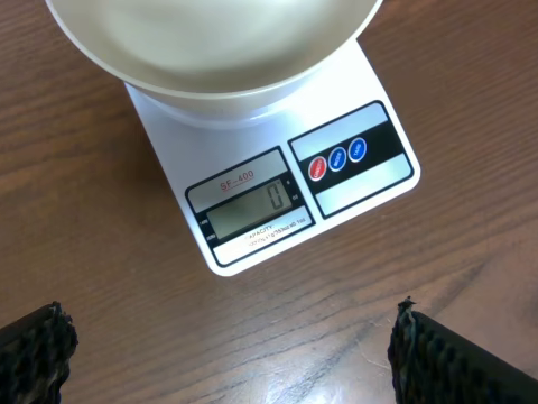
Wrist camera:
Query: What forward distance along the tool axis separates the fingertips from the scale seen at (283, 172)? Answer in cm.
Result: Around 14.7 cm
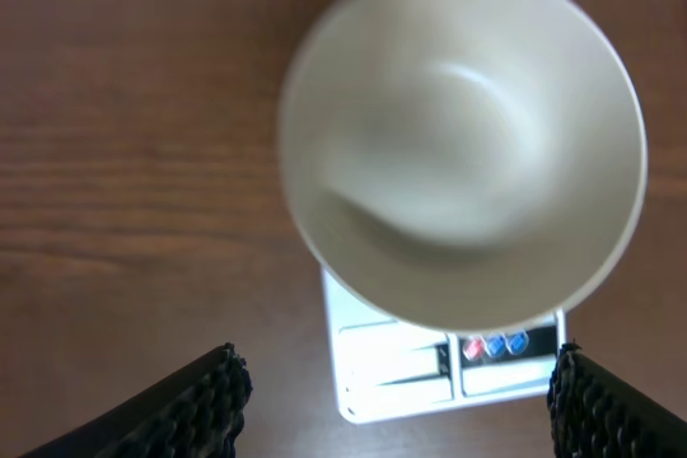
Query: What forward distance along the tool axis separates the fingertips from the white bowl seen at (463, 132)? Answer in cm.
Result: Around 17.7 cm
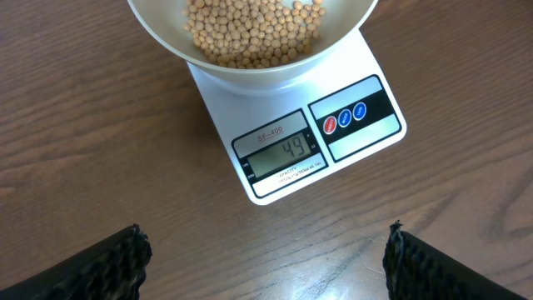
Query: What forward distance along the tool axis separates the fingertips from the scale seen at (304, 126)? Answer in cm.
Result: Around 14.7 cm
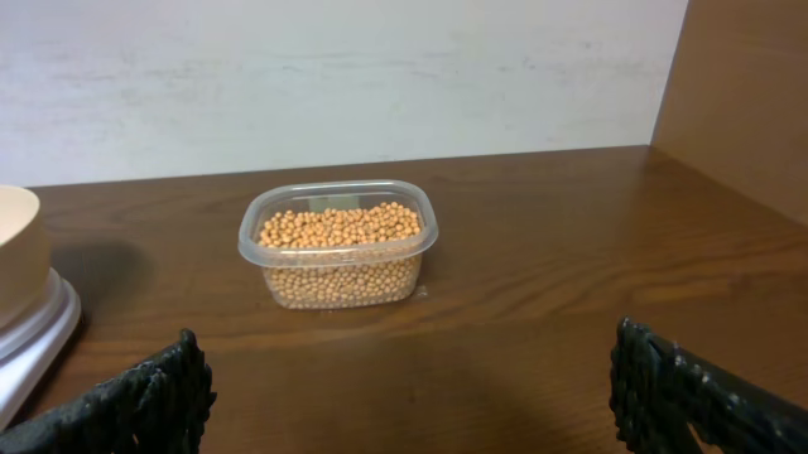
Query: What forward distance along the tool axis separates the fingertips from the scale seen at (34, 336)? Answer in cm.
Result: Around 15.6 cm
